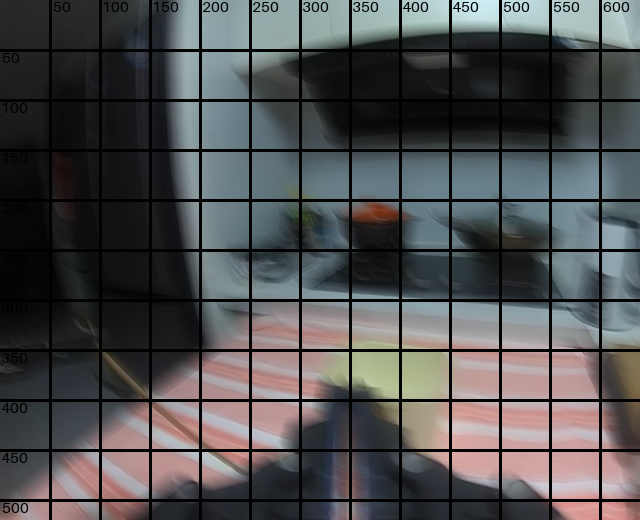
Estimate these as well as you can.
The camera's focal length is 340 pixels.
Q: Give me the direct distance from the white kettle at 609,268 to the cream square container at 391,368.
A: 0.528 m
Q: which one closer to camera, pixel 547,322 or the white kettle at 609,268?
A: The white kettle at 609,268 is nearer.
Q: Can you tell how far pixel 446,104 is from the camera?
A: It's 0.992 m away.
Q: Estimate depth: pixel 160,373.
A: Approximately 1.282 m.
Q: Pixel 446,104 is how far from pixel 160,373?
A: The distance is about 1.510 m.
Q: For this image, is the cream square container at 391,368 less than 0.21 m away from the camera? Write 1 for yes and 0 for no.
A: 0
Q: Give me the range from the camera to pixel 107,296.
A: Pixel 107,296 sits about 1.366 m away.
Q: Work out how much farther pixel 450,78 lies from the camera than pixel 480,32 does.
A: Looks like 0.226 m.
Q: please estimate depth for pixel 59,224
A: Its depth is about 2.159 m.
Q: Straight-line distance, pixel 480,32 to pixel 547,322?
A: Close to 0.776 m.
